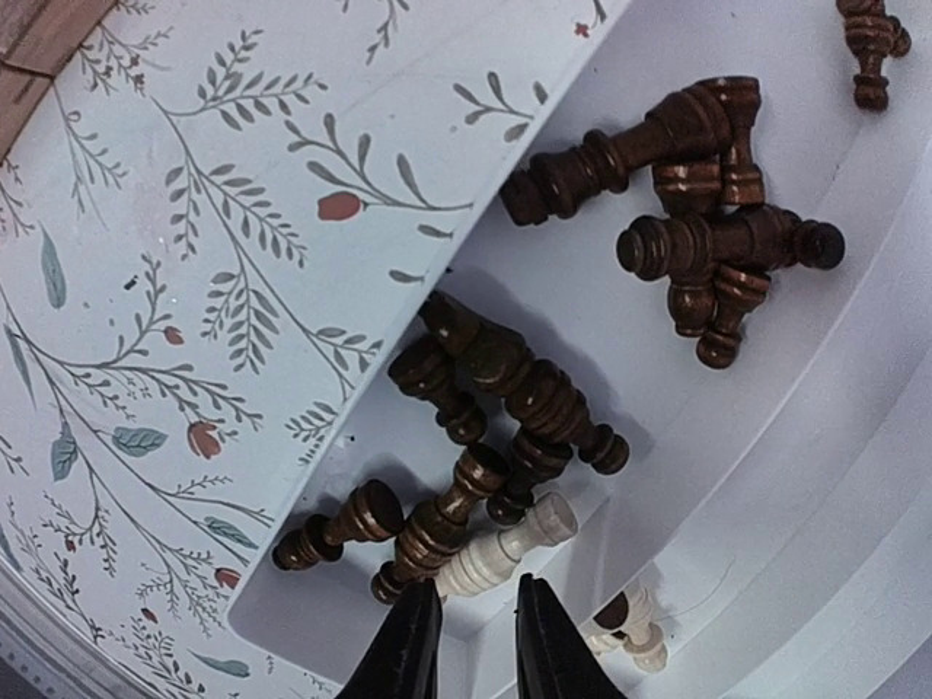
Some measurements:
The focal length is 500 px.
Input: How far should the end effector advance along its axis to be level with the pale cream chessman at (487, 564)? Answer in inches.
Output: 1
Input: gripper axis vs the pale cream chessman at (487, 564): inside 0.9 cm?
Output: no
